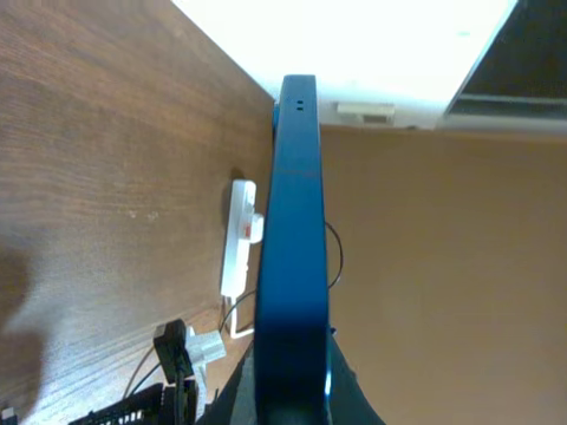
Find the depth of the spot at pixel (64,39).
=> 319 millimeters.
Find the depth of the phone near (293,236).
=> 78 millimeters.
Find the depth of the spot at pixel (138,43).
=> 406 millimeters.
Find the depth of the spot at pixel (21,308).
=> 310 millimeters.
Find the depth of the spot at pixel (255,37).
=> 526 millimeters.
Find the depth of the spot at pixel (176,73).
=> 478 millimeters.
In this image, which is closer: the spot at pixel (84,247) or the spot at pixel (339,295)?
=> The spot at pixel (84,247).
